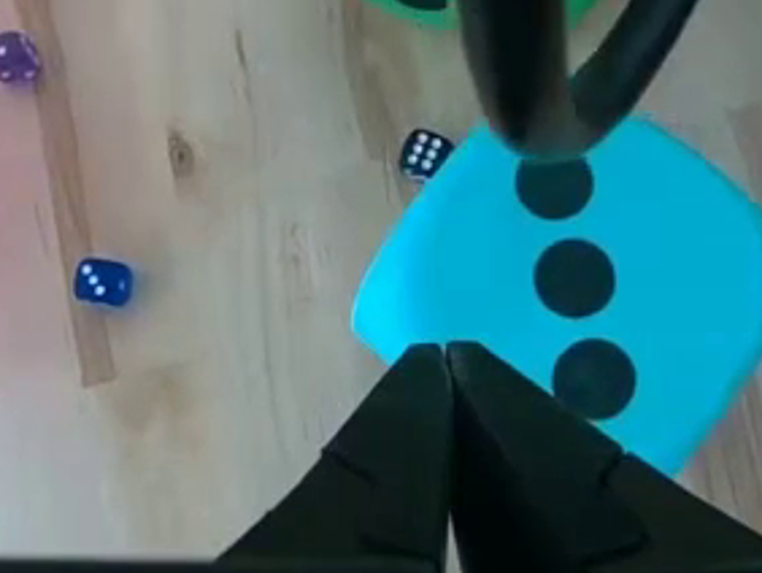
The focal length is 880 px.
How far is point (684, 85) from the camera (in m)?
0.27
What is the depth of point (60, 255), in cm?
29.3
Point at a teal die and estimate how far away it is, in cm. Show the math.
Pixel: (579, 279)
Edge pixels: (427, 184), (743, 382)
Size in the image = √((743 − 427)² + (382 − 184)²) = 373 px
True size ≈ 7.8 cm
Depth = focal length × true size / size in the image = 880 × 7.8 / 373 = 18.4 cm
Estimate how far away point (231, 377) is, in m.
0.28
